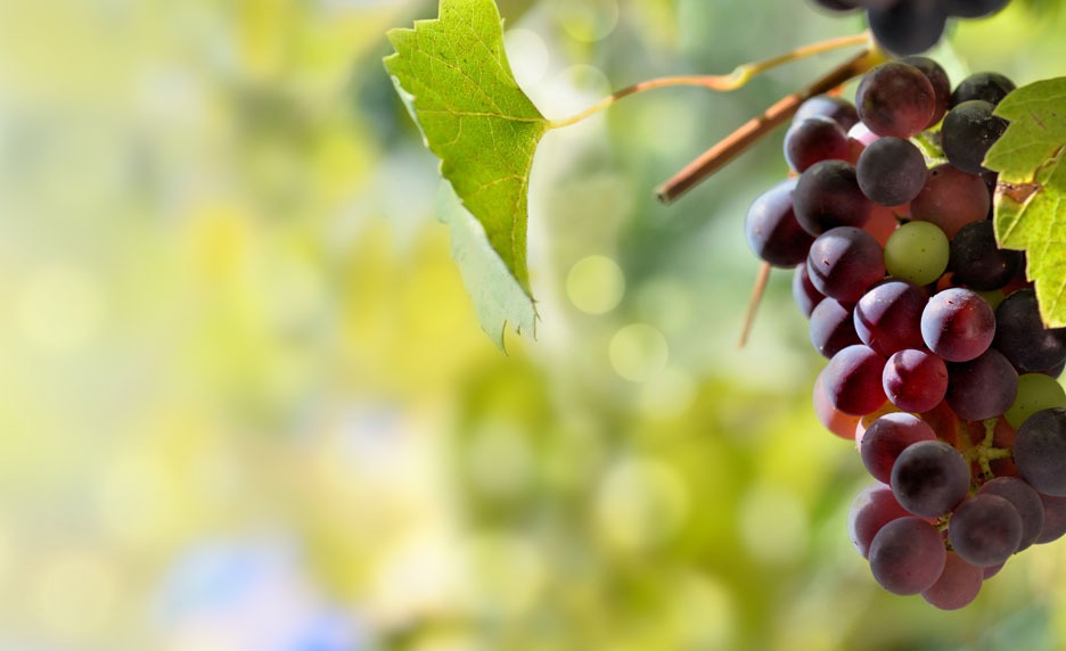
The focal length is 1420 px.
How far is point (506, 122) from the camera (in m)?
0.280
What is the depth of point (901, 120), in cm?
27.3
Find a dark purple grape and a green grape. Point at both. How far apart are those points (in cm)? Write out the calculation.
Dark purple grape: pixel (951, 199), depth: about 27.6 cm
Green grape: pixel (917, 253), depth: about 27.5 cm
Offset in the image plane: about 1.3 cm
Depth offset = 27.6 - 27.5 = 0.1 cm
Distance = sqrt(offset in the image plane^2 + depth offset^2) = sqrt(1.3^2 + 0.1^2) = 1.3 cm
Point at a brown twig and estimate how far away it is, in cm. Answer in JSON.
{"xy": [762, 126], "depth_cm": 31.4}
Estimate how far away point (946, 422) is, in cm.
27.7
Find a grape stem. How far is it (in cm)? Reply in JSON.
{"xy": [714, 80], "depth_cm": 33.7}
